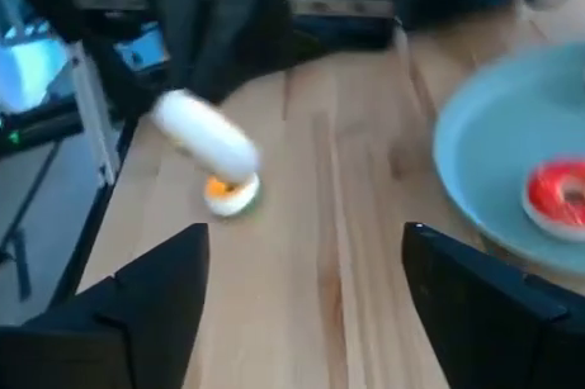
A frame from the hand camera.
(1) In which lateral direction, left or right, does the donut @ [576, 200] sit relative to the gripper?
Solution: right
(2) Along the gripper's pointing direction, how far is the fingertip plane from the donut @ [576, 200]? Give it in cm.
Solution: 10.3 cm
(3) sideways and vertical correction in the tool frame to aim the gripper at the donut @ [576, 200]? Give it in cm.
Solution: 15.4 cm right, 3.7 cm down
